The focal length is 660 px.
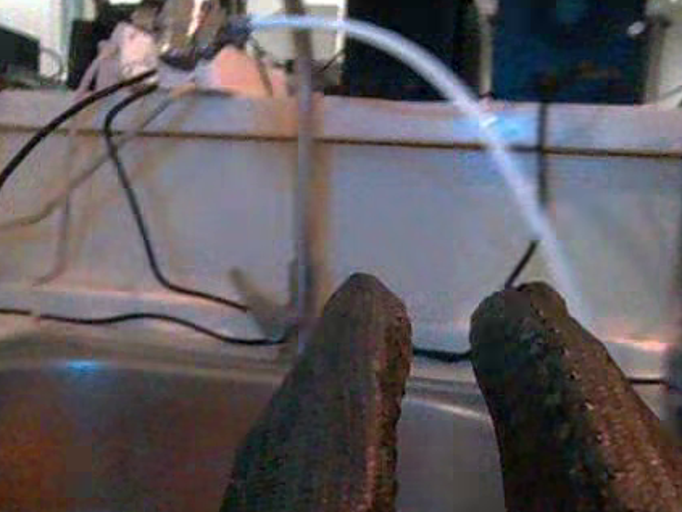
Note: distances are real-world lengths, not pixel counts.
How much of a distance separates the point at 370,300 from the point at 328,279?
501 millimetres

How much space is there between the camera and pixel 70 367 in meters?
0.577

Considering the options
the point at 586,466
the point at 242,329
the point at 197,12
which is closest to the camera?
the point at 586,466

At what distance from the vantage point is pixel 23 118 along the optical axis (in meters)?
0.680

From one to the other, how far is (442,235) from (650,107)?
0.669ft

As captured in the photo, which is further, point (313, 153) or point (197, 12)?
point (313, 153)

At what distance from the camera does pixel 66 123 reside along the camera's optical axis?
2.159 ft

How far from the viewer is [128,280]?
689mm

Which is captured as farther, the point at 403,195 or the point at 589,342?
the point at 403,195

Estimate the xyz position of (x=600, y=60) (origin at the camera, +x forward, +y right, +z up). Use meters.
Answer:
(0.565, 0.235, 0.178)

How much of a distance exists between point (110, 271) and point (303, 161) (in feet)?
0.885

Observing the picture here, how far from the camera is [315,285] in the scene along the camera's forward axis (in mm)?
574

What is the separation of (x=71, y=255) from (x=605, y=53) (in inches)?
22.40

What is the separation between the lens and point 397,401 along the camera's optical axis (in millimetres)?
78

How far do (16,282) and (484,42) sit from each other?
55.9 cm

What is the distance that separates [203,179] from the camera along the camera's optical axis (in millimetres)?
643

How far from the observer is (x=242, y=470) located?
0.225 feet

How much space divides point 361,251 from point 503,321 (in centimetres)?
51.4

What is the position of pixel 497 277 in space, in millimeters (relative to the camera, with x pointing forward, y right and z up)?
(560, 138, -19)

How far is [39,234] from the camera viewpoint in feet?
2.335

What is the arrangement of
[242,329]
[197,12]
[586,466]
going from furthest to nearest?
[242,329] → [197,12] → [586,466]

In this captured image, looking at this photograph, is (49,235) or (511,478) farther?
(49,235)

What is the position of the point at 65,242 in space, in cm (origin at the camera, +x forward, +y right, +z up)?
(70.3, -28.7, 1.4)
